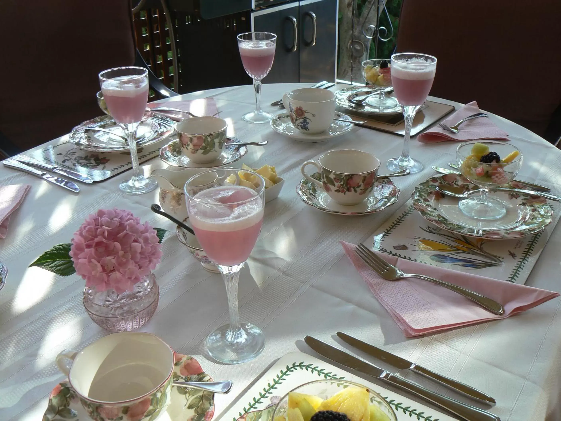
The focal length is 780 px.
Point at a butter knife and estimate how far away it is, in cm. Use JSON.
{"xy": [417, 369], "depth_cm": 72.8}
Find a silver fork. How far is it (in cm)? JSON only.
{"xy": [398, 275], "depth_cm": 84.3}
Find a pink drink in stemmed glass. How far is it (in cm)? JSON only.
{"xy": [228, 248], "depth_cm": 72.3}
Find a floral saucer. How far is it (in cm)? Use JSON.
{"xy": [460, 223], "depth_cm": 92.7}
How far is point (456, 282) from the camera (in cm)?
83.4
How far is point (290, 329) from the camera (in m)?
0.78
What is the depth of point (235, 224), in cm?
70.9
